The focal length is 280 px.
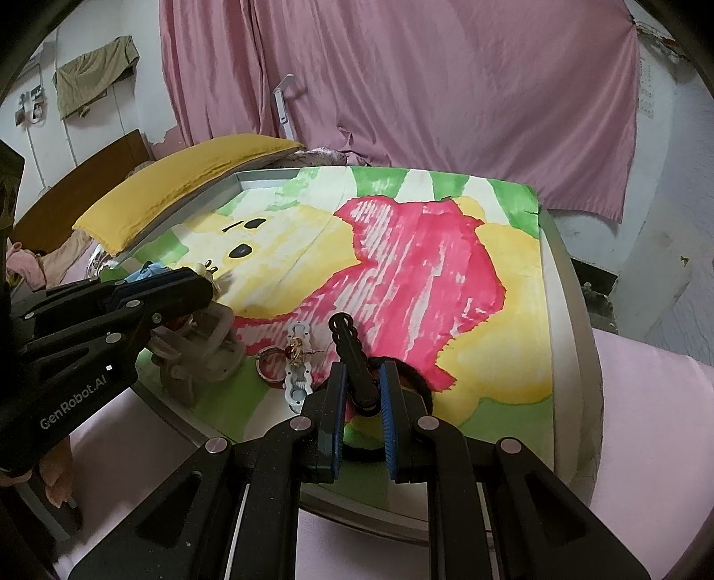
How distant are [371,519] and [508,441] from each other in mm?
49

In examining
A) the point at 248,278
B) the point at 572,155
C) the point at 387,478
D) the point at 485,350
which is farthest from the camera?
the point at 572,155

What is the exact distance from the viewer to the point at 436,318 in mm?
156

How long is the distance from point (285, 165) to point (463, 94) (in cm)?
70.3

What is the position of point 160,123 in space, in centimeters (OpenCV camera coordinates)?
(-156.0, -139.4, 137.6)

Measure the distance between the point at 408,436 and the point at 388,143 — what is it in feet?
4.067

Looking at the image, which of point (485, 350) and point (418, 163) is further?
point (418, 163)

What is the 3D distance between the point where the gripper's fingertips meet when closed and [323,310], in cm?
5.2

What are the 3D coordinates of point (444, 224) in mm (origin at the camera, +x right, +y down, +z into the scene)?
(70, -63, 213)

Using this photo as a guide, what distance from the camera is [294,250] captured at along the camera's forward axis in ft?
0.702

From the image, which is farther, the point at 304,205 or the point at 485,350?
the point at 304,205

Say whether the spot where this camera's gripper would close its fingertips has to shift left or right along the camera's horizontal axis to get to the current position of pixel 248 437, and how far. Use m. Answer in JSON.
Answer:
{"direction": "left", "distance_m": 0.054}

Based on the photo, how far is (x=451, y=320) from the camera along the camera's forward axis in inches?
6.07

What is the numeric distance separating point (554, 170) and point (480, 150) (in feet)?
1.040

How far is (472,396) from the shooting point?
120 mm

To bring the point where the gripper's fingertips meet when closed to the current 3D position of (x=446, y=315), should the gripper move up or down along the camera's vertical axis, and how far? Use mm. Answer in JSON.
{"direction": "up", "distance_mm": 28}

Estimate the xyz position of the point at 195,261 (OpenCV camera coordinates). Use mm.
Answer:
(-152, -36, 219)

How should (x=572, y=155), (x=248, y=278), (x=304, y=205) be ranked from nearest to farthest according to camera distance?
(x=248, y=278) → (x=304, y=205) → (x=572, y=155)

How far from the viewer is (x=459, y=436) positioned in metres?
0.071

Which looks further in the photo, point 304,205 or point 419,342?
point 304,205

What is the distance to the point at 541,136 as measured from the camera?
0.721 metres

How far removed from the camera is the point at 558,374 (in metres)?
0.114

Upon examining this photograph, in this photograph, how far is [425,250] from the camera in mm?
201

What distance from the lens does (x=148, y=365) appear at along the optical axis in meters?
0.143

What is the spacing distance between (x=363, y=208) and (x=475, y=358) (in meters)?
0.167

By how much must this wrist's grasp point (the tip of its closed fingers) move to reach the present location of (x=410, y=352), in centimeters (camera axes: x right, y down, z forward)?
(2.6, -0.9, 1.1)

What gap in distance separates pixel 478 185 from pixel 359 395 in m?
0.202
